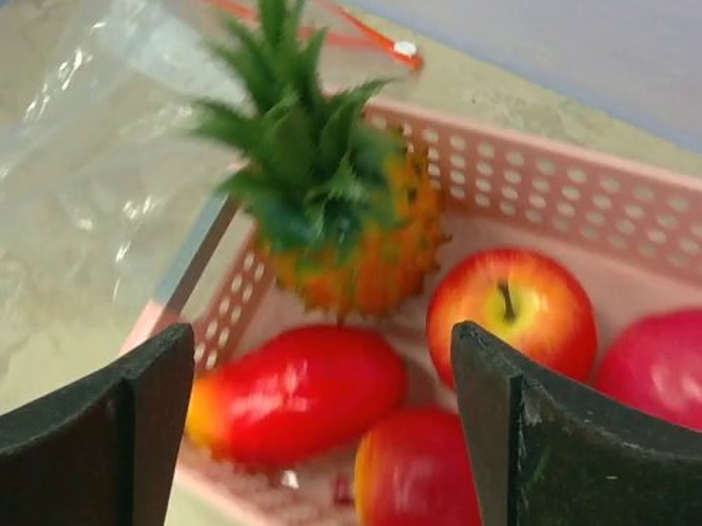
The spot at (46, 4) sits 0.513 meters from the camera.
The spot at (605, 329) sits 0.304 meters from the camera.
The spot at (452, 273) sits 0.273 meters from the camera.
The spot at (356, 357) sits 0.269 meters from the camera.
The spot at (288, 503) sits 0.261 meters from the camera.
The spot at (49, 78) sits 0.473 meters from the camera.
